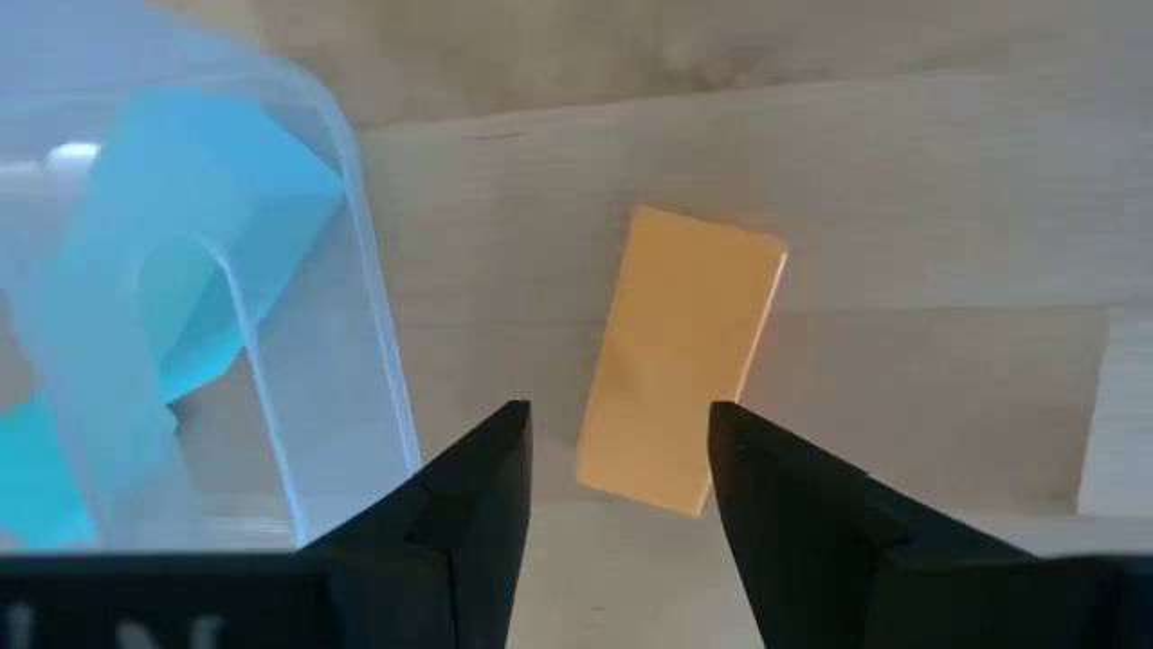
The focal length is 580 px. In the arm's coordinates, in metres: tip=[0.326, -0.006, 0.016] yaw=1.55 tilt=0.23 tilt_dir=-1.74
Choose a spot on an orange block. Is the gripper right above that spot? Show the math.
Orange block: pixel (681, 357)
Spot straight below the gripper: (639, 386)
Offset right in the image ≈ 0.008 m
Offset up in the image ≈ 0.006 m
Image right, in the arm's axes = (cos(yaw), sin(yaw)) = (cos(1.55), sin(1.55)) = (0.021, 1.000)
Image up, in the arm's axes = (-sin(yaw), cos(yaw)) = (-1.000, 0.021)
Move = offset right × image right + offset up × image up = 0.008 × (0.021, 1.000) + 0.006 × (-1.000, 0.021) = (-0.006, 0.008) m
Target = tip + move = (0.326, -0.006) + (-0.006, 0.008) = (0.320, 0.002) m
Distance to move = √((-0.006)² + 0.008²) = 0.010 m
Lined up (within 0.02 m)? 0.010 < 0.02, so yes
